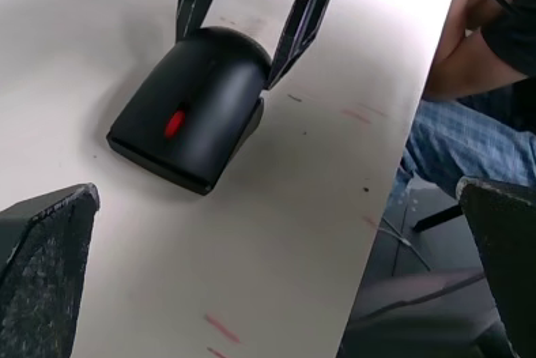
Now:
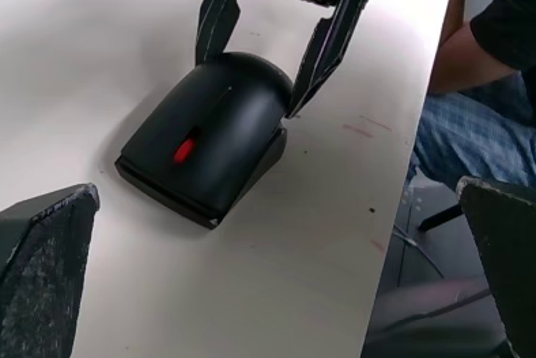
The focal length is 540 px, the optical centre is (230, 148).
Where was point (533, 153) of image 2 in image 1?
[533, 155]
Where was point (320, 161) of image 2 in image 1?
[313, 143]
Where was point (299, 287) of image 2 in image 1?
[286, 255]
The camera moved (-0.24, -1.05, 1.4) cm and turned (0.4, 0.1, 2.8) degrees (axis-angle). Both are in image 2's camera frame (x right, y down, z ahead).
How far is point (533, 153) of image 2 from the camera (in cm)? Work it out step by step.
In image 1: (533, 155)
Lens distortion: small
Corrected for the turn = (533, 155) rotated by (-0.4, -0.1, -2.8) degrees = (532, 144)
Shift in y = 144 - 153 = -9 px, too small to triangulate
Depth: about 90.1 cm
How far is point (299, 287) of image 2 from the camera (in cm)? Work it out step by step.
In image 1: (286, 255)
Lens distortion: small
Corrected for the turn = (286, 255) rotated by (-0.4, -0.1, -2.8) degrees = (290, 256)
Shift in y = 256 - 287 = -31 px
Pixels from centre = 256 - 148 = 108 px
Depth = (focal length * move down - pixels from centre * move ahead) / shift = (540 * (-1.05) - 108 * 1.4) / (-31) = (-567 - 151.2) / (-31) = -718.2 / (-31) = 23.2 cm
